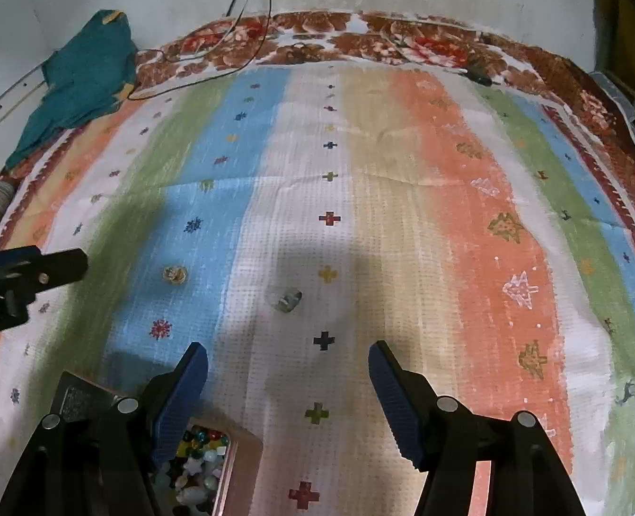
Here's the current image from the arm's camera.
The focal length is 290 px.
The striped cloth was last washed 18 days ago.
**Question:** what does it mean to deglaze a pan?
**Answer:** Adding liquid to loosen the browned bits

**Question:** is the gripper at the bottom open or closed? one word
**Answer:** Open

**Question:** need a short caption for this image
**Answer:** Gripper over a colorful striped cloth

**Question:** Let me check the distance from the point at (148, 359) to the box at (242, 455). Measure in inches. Roughly is fine. Number only.
**Answer:** 5

**Question:** The point at (112, 284) is how far from the camera? Measure in inches. Roughly is fine. Number only.
**Answer:** 9

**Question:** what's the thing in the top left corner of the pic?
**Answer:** It's a crumpled dark teal cloth.

**Question:** Determine whether the point at (148, 359) is positioned farther from the camera than the box at (242, 455). Reply YES or NO.
**Answer:** YES

**Question:** Please tell me the depth of the point at (133, 103) as seen from the camera. Measure in inches. Roughly is fine. Number only.
**Answer:** 20

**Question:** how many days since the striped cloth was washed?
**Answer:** 18 days

